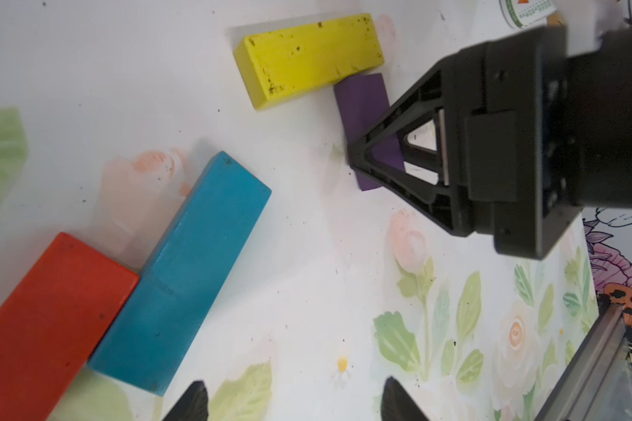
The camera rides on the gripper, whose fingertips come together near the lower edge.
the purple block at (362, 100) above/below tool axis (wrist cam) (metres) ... up 0.064
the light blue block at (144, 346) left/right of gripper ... left
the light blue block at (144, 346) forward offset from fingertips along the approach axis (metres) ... 0.022
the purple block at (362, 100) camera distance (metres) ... 0.181
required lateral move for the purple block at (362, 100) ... right
